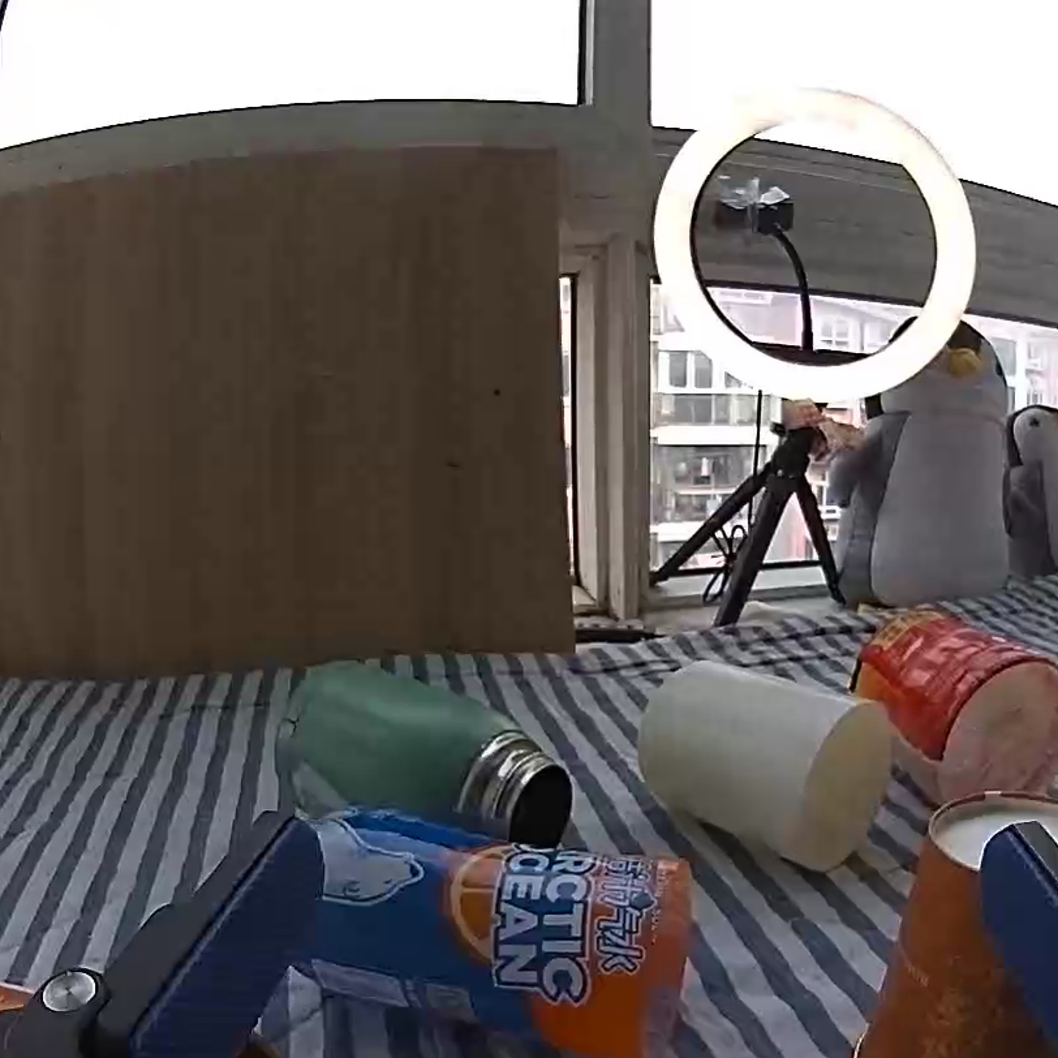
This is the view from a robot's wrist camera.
Input: After a vertical flip (top swapped with bottom), which half of the image would the white cup near (753, 755) be in, right or left?
Output: right
Input: For an observer opposite the camera and looking at it, does the white cup near (753, 755) appear to the right of the green metal flask near (362, 738)?
Output: no
Input: Is more or less of the green metal flask near (362, 738) found on the photo's right half than on its left half?
Output: less
